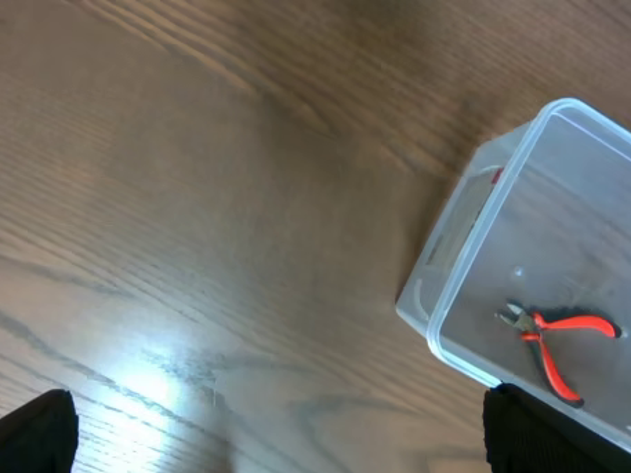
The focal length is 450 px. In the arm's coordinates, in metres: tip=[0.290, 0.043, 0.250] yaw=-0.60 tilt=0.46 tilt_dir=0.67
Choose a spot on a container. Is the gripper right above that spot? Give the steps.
Container: at (591, 228)
Going straight down, the gripper lands at: (245, 284)
Error right in the picture ≈ 0.298 m
Error up in the picture ≈ 0.049 m
Picture right, in the arm's axes = (cos(yaw), sin(yaw)) = (cos(-0.60), sin(-0.60)) = (0.825, -0.565)
Picture up, in the arm's axes = (-sin(yaw), cos(yaw)) = (0.565, 0.825)
Move = error right × picture right + error up × picture up = 0.298 × (0.825, -0.565) + 0.049 × (0.565, 0.825) = (0.274, -0.128) m
Target = tip + move = (0.290, 0.043) + (0.274, -0.128) = (0.564, -0.085) m
Length of the move = √(0.274² + (-0.128)²) = 0.302 m
Lined up (within 0.02 m)? 0.302 ≥ 0.02, so no
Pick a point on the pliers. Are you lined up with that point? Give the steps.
Pliers: at (530, 323)
Going straight down, the gripper lands at: (245, 284)
Error right in the picture ≈ 0.244 m
Error up in the picture ≈ -0.034 m
Picture right, in the arm's axes = (cos(yaw), sin(yaw)) = (cos(-0.60), sin(-0.60)) = (0.825, -0.565)
Picture up, in the arm's axes = (-sin(yaw), cos(yaw)) = (0.565, 0.825)
Move = error right × picture right + error up × picture up = 0.244 × (0.825, -0.565) + (-0.034) × (0.565, 0.825) = (0.182, -0.166) m
Target = tip + move = (0.290, 0.043) + (0.182, -0.166) = (0.472, -0.123) m
Length of the move = √(0.182² + (-0.166)²) = 0.246 m
Lined up (within 0.02 m)? 0.246 ≥ 0.02, so no
